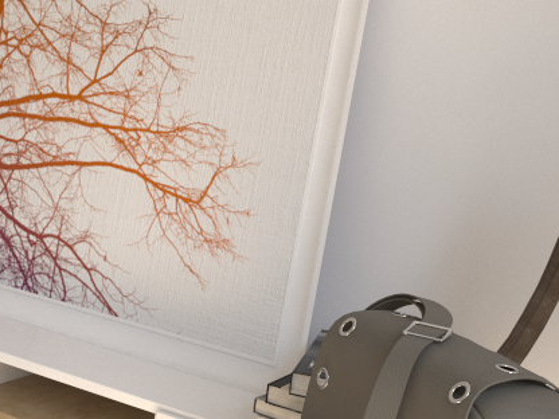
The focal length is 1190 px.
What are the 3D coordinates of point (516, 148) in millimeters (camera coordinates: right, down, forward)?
(341, -90, 1780)

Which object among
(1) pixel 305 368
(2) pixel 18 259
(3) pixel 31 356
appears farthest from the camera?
(2) pixel 18 259

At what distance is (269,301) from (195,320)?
135mm

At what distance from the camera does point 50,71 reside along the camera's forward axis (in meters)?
2.04

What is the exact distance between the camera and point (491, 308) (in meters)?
1.82

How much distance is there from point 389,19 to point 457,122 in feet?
0.63

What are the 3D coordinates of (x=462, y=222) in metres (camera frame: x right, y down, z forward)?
(0.27, 0.02, 1.83)

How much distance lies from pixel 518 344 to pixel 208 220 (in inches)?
22.8

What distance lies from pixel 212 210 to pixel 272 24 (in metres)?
0.30

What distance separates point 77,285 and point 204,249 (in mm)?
258

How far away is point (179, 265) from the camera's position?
1905 millimetres

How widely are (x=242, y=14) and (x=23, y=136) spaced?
47 cm

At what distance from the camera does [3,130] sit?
2081mm

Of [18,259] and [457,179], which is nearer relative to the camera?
[457,179]

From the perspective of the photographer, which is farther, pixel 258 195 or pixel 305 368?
pixel 258 195

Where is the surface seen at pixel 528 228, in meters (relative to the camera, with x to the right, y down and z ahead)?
(0.36, 0.03, 1.78)

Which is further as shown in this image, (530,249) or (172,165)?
(172,165)

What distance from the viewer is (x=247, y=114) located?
1.86 meters

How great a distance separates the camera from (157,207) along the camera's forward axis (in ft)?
6.32

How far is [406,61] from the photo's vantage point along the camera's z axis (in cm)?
185

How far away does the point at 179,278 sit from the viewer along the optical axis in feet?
6.25

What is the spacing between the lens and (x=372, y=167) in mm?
1886

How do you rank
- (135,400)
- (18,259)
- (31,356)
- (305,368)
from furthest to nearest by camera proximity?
(18,259)
(31,356)
(135,400)
(305,368)
